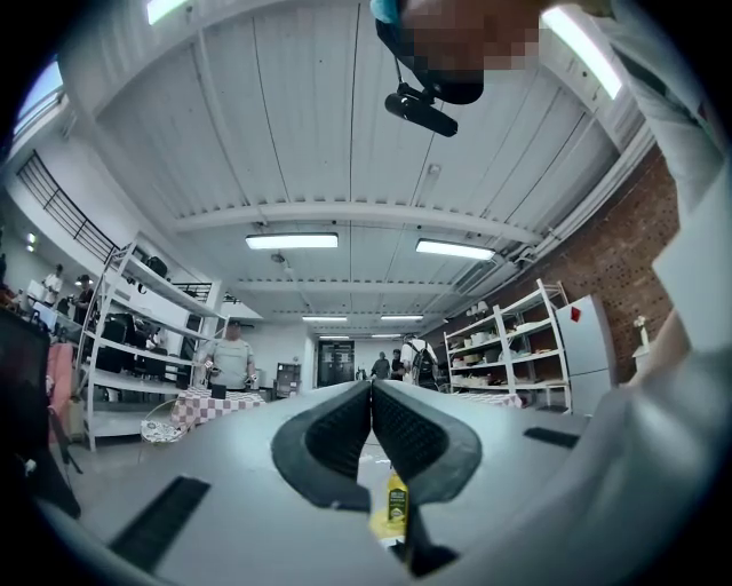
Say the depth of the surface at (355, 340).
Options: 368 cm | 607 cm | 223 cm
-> 607 cm
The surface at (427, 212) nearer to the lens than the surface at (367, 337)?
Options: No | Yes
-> Yes
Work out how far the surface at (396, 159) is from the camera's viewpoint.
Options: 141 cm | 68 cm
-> 141 cm
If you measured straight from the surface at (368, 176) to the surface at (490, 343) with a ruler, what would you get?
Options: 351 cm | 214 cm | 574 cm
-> 351 cm
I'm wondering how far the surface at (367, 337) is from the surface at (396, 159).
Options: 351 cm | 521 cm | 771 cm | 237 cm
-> 521 cm
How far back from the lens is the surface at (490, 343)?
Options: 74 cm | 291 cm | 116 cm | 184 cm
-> 291 cm
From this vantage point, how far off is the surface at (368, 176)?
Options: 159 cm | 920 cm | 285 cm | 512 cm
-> 159 cm
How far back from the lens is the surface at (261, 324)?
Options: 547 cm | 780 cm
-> 547 cm
